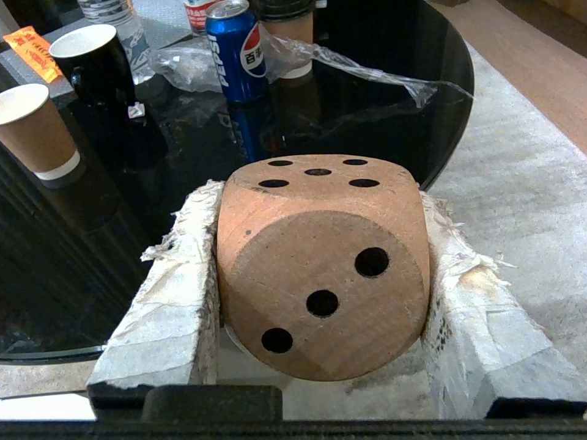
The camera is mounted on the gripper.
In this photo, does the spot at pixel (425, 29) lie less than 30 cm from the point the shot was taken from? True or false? false
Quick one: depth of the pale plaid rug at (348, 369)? I don't see a pale plaid rug.
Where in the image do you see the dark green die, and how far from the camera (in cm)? This photo doesn't show any dark green die.
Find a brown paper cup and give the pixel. (28, 131)
